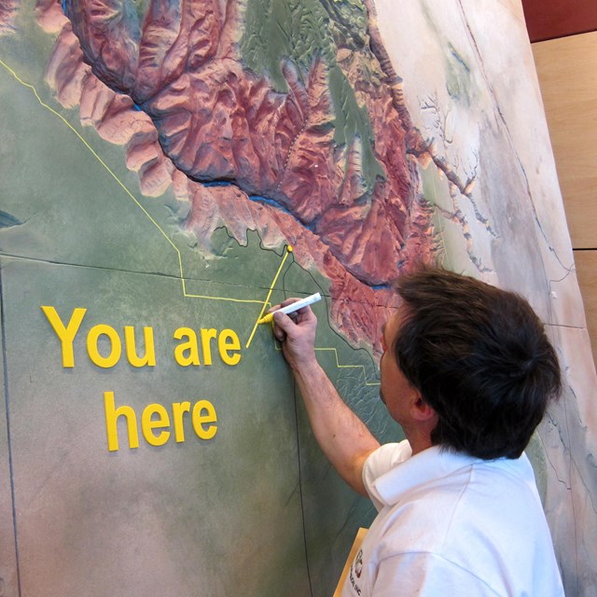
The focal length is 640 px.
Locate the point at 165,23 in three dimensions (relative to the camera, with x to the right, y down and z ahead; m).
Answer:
(-0.23, -0.48, 1.13)

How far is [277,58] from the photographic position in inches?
55.7

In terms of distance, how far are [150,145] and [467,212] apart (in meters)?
1.46

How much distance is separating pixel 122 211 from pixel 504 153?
6.93 feet

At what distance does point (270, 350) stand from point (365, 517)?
0.49 metres

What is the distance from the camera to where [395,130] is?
1909 mm

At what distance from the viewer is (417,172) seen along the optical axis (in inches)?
79.3

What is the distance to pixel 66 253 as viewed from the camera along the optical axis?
92 cm

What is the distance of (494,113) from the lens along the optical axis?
107 inches

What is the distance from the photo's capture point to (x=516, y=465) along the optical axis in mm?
1065

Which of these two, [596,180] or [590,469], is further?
[596,180]

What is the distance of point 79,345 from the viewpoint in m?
0.91

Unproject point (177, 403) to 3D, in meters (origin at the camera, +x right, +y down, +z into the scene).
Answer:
(-0.19, 0.17, 1.04)

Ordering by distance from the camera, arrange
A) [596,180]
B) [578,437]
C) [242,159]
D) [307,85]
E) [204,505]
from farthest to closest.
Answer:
[596,180], [578,437], [307,85], [242,159], [204,505]

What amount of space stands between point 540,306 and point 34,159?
7.41ft

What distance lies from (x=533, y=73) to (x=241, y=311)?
2.78 metres

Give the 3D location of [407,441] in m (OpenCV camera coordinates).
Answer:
(0.21, 0.27, 1.23)

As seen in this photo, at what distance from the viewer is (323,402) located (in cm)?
132

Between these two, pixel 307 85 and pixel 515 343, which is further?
pixel 307 85

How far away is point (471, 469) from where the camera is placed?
997mm

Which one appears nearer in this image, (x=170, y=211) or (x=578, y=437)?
(x=170, y=211)

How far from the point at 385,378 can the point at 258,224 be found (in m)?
0.41

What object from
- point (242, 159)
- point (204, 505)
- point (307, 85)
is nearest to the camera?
point (204, 505)
